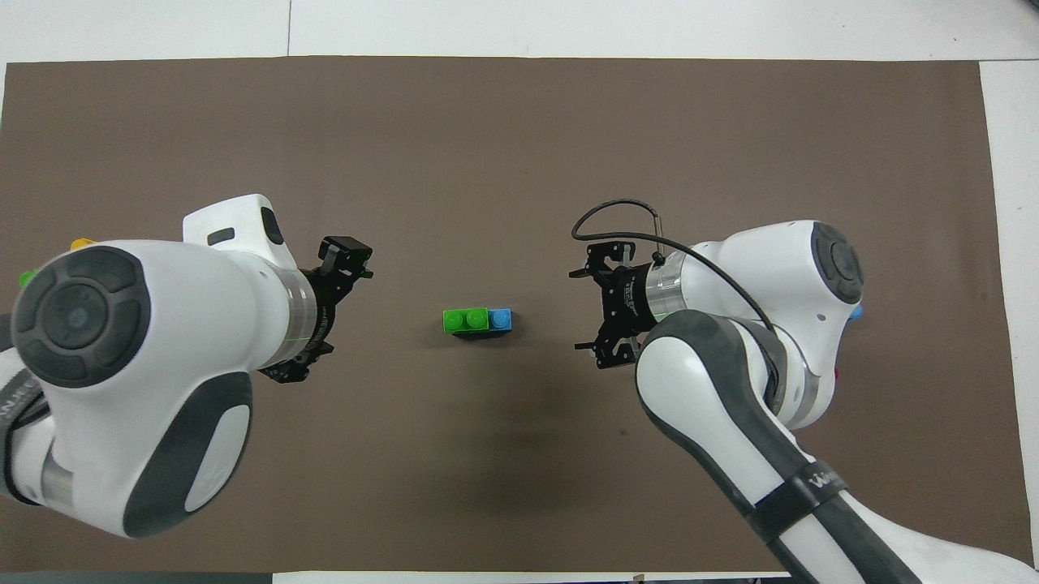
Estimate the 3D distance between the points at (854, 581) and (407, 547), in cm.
63.9
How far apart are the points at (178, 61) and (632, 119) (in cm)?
74.8
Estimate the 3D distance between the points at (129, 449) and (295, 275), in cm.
16.3
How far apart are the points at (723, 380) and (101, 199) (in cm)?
96.5
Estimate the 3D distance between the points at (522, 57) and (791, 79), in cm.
43.4
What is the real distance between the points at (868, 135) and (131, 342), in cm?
100.2
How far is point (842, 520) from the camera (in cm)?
33.3
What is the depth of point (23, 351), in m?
0.26
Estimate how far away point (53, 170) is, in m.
0.89
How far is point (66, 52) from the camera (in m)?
0.92
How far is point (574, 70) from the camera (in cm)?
89.5
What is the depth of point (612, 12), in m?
0.91
